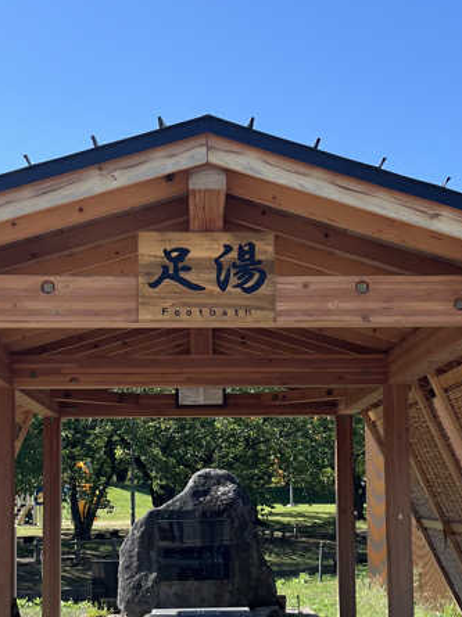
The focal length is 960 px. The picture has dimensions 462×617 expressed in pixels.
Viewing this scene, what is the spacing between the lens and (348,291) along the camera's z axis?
5309 mm

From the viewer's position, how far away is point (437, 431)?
286 inches

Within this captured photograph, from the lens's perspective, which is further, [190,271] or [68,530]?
[68,530]

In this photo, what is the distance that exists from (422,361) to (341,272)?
1.07 metres

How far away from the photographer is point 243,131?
504 centimetres

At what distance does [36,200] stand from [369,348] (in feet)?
12.5

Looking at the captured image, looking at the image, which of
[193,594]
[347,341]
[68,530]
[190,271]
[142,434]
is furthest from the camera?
[68,530]

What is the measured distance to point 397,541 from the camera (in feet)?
25.7

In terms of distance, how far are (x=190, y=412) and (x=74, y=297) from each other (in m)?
4.66

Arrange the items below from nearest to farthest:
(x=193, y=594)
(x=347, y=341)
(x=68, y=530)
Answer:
1. (x=347, y=341)
2. (x=193, y=594)
3. (x=68, y=530)

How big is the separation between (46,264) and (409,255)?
2.29 meters

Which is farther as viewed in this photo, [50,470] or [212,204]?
[50,470]

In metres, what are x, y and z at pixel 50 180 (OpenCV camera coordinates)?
(-0.92, -0.64, 5.08)

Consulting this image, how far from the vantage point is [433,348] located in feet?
21.4

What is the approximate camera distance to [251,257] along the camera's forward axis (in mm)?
5246

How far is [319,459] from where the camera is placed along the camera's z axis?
26.9m

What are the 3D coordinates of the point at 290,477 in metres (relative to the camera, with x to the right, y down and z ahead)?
(1.71, 4.83, 27.14)

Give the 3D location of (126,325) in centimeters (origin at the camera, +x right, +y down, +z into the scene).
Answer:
(-56, 10, 526)

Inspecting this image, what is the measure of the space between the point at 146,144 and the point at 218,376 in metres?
3.61

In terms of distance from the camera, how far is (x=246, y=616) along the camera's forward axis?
35.7ft

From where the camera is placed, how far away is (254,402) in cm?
1040

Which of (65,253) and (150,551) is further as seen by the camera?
(150,551)

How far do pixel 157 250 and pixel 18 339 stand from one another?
9.14 feet
